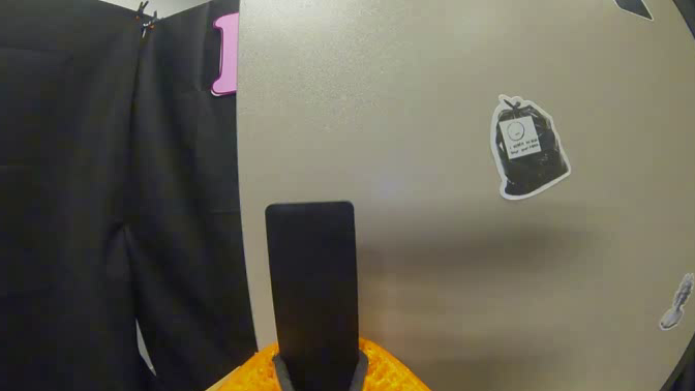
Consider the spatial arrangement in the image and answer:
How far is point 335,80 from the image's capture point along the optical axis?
17.7cm

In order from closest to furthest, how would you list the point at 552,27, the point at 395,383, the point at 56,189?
the point at 395,383 < the point at 552,27 < the point at 56,189

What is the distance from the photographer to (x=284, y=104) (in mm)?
183

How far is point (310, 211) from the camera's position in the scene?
0.446 ft

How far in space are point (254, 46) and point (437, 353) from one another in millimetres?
244

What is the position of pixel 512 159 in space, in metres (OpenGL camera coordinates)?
(0.089, 0.022, -0.160)

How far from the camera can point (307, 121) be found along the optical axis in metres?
0.180

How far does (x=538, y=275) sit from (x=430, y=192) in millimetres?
83

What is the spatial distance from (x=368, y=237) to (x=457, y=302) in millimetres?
65

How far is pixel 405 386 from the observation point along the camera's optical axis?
106 mm

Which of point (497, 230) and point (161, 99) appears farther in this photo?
point (161, 99)

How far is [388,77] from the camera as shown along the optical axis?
0.172 m

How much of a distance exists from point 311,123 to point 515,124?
0.114m

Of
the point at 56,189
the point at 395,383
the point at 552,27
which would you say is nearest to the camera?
the point at 395,383

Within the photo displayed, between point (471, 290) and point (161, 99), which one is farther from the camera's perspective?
point (161, 99)

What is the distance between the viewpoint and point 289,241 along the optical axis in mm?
135

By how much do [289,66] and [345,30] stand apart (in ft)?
0.141

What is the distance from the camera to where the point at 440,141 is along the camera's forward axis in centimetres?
16.8

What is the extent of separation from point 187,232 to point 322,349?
1.783 feet

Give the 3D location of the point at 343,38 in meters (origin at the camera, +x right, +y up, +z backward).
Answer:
(-0.001, 0.106, -0.176)

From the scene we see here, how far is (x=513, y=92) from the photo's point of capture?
159 mm

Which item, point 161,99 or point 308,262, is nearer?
point 308,262

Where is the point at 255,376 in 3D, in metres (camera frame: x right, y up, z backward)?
(-0.036, -0.084, -0.112)
